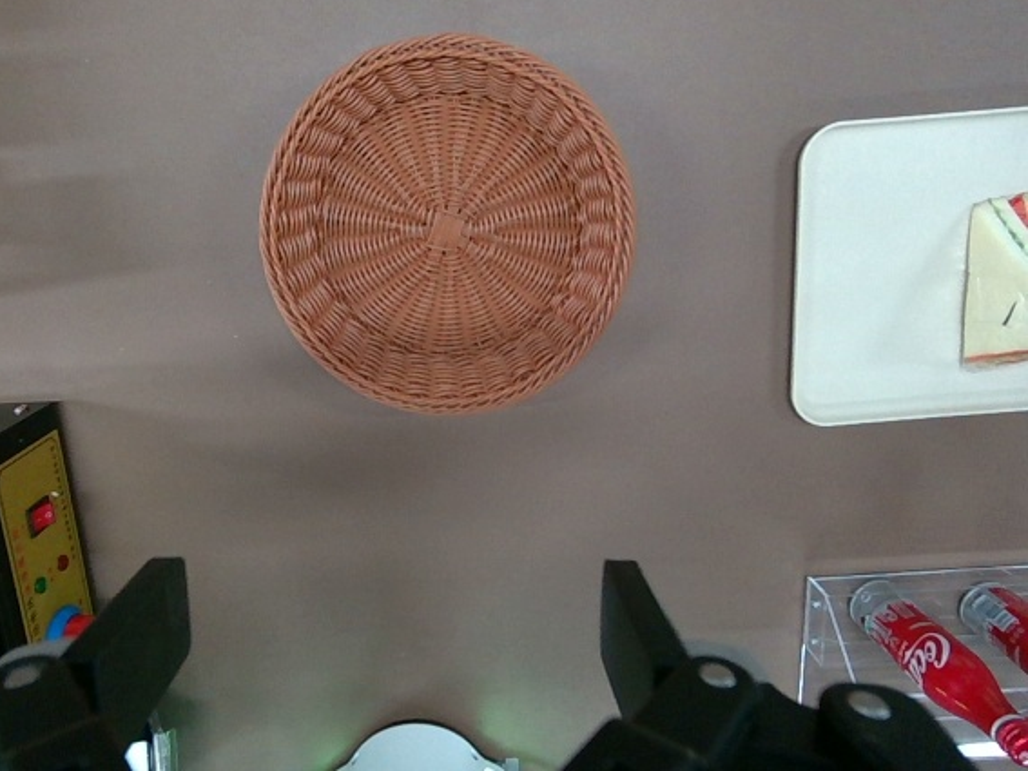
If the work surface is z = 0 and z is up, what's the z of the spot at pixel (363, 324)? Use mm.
It's 16 millimeters up.
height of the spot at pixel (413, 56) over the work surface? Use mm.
It's 57 millimeters up.
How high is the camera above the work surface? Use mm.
It's 610 millimeters up.
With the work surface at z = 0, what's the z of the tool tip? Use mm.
The tips are 464 millimeters up.
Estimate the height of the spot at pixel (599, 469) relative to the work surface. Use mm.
Its height is 0 millimeters.
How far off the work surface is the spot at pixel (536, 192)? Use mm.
Its height is 15 millimeters.
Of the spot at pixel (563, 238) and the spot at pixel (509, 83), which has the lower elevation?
The spot at pixel (563, 238) is lower.
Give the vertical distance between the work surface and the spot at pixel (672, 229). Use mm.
Its height is 0 millimeters.
